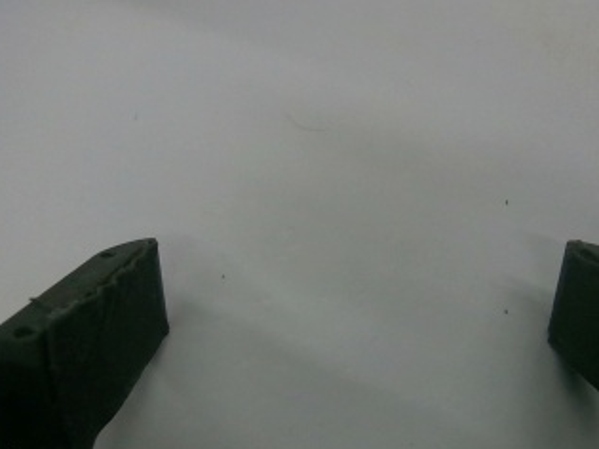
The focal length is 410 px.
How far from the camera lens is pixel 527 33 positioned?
0.144 meters

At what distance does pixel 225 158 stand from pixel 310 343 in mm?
59

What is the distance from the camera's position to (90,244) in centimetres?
11.2

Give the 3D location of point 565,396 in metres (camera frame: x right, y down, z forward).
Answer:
(0.061, 0.039, 0.091)

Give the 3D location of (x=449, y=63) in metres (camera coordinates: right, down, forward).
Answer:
(0.051, -0.054, 0.138)

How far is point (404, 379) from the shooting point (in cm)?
9.4

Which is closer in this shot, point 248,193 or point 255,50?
point 248,193

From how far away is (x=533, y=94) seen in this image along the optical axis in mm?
130

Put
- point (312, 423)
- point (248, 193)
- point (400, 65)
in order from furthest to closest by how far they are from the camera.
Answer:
point (400, 65) → point (248, 193) → point (312, 423)

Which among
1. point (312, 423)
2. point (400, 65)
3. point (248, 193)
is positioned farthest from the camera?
point (400, 65)

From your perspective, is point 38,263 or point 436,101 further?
point 436,101

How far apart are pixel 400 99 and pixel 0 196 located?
0.121 m

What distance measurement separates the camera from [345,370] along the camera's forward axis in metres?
0.095

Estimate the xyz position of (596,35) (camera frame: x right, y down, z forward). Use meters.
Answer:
(0.106, -0.068, 0.142)

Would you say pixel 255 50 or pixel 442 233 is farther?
pixel 255 50

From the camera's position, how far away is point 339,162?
121 millimetres

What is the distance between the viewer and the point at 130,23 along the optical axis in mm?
151

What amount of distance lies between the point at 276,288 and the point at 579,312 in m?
0.065

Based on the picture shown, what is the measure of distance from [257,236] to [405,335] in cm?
4.6

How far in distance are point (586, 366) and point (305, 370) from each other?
5.7cm

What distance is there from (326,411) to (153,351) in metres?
0.041

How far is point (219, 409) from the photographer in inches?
3.64

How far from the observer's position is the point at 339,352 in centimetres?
9.7
